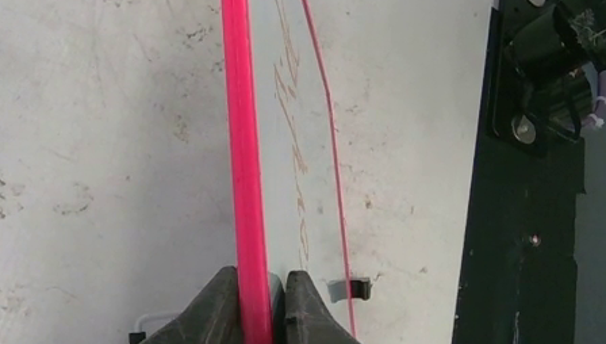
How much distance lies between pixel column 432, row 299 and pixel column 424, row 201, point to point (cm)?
Around 8.2 centimetres.

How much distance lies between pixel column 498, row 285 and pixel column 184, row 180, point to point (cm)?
Around 28.2 centimetres.

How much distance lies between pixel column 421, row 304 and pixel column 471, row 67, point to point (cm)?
Around 23.6 centimetres.

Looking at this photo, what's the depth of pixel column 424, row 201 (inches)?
About 19.2 inches.

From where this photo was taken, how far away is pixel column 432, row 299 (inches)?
It's 18.2 inches away.

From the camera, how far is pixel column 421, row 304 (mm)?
The camera is 457 millimetres from pixel column 421, row 304.

